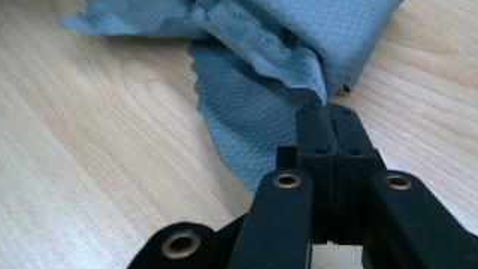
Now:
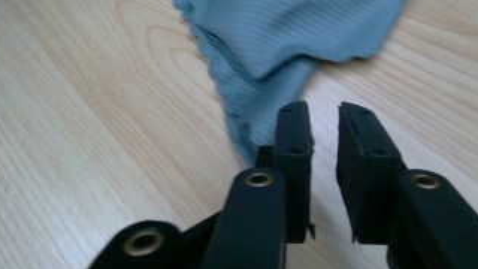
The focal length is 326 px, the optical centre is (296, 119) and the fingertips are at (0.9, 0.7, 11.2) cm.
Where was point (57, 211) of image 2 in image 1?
[30, 258]
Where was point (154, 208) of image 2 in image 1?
[132, 248]
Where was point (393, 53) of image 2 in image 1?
[370, 76]
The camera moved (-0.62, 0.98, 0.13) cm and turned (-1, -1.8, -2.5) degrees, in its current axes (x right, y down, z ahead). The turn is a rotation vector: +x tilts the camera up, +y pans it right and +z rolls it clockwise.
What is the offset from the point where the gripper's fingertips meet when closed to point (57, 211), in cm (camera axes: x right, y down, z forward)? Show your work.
Match in image 1: (30, 258)
Lens distortion: small
With the camera's turn undone = (30, 258) rotated by (1, 1.8, 2.5) degrees = (43, 237)
Disparity in y = 237 - 211 = 26 px
Pixels from centre = 237 - 119 = 118 px
Depth = (focal length * move down - pixels from centre * move ahead) / disparity = (326 * 0.98 - 118 * 0.13) / 26 = (319.48 - 15.34) / 26 = 304.14 / 26 = 11.7 cm
Right of the camera: about -8.7 cm
Down from the camera: about 3.4 cm
From the fingertips = (right, down, depth) - fingertips = (-8.7, 3.4, 11.7) - (0.9, 0.7, 11.2) = (-9.6, 2.7, 0.5) cm
Would closing now pinch that exact spot? no
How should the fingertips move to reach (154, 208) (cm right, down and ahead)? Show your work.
Match in image 1: (132, 248)
Lens distortion: small
With the camera's turn undone = (132, 248) rotated by (1, 1.8, 2.5) degrees = (140, 233)
Disparity in y = 233 - 208 = 25 px
Pixels from centre = 233 - 119 = 114 px
Depth = (focal length * move down - pixels from centre * move ahead) / disparity = (326 * 0.98 - 114 * 0.13) / 25 = (319.48 - 14.82) / 25 = 304.66 / 25 = 12.2 cm
Right of the camera = (x - centre x) * depth / focal length = (154 - 296) * 12.2 / 326 = -5.3 cm
Down from the camera = (y - centre y) * depth / focal length = (208 - 119) * 12.2 / 326 = 3.3 cm
From the fingertips = (right, down, depth) - fingertips = (-5.3, 3.3, 12.2) - (0.9, 0.7, 11.2) = (-6.2, 2.6, 1.0) cm
Would closing now pinch that exact spot? no
